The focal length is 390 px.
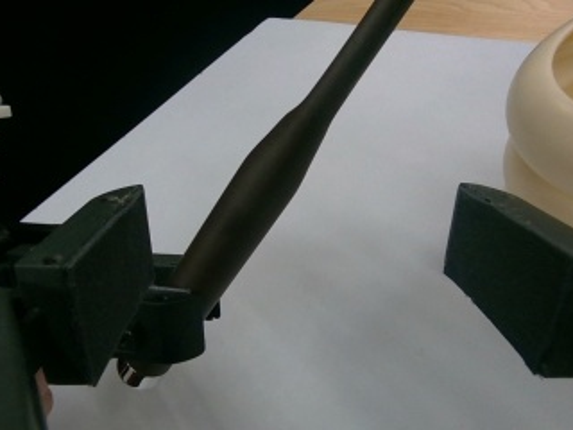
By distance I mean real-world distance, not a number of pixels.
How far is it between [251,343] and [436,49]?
0.959ft

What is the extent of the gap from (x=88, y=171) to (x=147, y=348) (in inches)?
14.37

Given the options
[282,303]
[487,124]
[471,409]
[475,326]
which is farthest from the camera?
[487,124]

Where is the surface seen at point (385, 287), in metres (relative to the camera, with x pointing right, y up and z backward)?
(0.056, -0.041, -0.224)

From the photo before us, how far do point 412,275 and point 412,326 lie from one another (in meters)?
0.03

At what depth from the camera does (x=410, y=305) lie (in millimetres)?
213

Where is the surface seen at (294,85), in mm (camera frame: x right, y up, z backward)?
(7, 130, -389)

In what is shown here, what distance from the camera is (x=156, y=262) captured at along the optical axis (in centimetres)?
14.1

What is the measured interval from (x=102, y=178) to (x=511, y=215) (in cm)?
40.5

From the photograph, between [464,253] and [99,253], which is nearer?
[99,253]

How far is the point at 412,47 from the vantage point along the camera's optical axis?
14.12 inches

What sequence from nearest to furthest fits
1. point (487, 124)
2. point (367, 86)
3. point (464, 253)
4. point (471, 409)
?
point (464, 253)
point (471, 409)
point (487, 124)
point (367, 86)

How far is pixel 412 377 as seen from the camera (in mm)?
190

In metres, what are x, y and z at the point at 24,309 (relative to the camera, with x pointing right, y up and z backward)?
(-0.045, -0.016, -0.065)

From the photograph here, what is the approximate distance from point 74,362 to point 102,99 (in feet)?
3.14

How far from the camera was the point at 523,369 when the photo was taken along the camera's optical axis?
0.18 m

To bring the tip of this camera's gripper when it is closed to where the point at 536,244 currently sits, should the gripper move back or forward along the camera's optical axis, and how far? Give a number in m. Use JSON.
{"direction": "back", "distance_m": 0.036}

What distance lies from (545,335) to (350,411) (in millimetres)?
138

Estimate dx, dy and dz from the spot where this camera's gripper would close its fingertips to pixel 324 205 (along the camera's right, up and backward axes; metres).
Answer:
(0.022, 0.013, -0.165)

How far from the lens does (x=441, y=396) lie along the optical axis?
0.594ft

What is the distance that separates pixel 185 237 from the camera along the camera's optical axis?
308 mm

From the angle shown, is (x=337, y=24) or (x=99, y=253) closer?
(x=99, y=253)

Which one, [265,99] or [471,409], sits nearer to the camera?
[471,409]

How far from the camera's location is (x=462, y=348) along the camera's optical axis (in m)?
0.19

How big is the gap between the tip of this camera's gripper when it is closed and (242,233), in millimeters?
23

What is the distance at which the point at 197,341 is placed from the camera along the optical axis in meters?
0.12

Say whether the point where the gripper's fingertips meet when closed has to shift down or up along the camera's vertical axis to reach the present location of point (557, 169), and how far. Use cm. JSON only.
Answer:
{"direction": "up", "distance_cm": 2.2}
